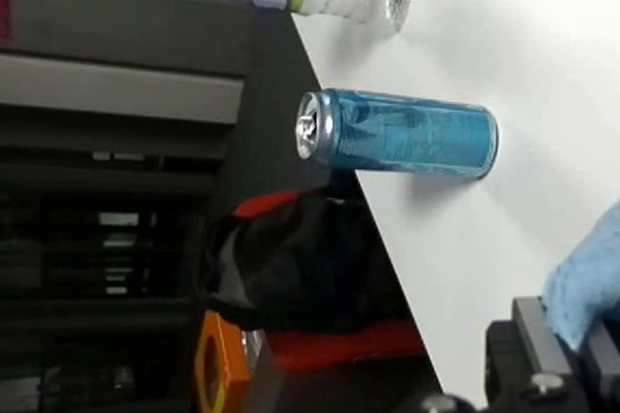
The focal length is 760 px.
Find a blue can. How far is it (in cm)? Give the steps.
Pixel: (410, 132)
Edge pixels: (296, 126), (498, 141)
Apparent span = sqrt((498 - 296)^2 + (141 - 126)^2) = 203 px
True span ≈ 17.2 cm
Depth = focal length * true span / apparent span = 760 * 17.2 / 203 = 64.4 cm
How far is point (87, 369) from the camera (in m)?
5.220
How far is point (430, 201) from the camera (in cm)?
76.9
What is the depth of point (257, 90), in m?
4.093
